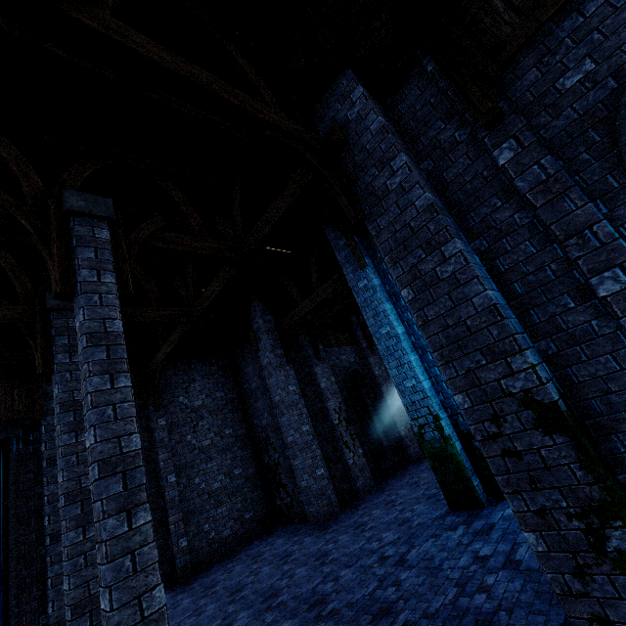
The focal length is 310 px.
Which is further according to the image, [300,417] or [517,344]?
[300,417]

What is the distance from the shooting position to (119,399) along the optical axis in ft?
13.1

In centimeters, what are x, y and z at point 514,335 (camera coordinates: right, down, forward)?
(225, 24, 348)

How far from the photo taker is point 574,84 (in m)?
3.51

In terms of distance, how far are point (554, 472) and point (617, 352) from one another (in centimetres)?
142

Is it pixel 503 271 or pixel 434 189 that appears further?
pixel 434 189

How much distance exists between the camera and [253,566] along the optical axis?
8.53 m

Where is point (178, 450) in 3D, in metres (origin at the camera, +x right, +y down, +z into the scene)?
(-4.85, 4.96, 11.29)

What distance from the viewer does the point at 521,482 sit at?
11.3ft

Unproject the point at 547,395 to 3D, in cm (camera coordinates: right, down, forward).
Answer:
(245, 86, 328)

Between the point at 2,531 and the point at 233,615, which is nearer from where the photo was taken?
the point at 233,615

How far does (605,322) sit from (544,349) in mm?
629

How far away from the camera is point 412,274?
14.3 ft

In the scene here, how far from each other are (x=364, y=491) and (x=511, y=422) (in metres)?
9.57

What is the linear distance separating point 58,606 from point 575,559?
11254mm

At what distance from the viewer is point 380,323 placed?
8.45 m

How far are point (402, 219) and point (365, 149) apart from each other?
1400mm

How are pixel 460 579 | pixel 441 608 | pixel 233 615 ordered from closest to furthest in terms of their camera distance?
pixel 441 608 → pixel 460 579 → pixel 233 615

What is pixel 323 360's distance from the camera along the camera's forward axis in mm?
13508

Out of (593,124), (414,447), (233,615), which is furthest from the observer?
(414,447)

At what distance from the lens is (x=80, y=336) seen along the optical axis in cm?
420

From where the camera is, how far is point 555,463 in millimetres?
3229

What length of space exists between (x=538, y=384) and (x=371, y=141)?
13.2 feet
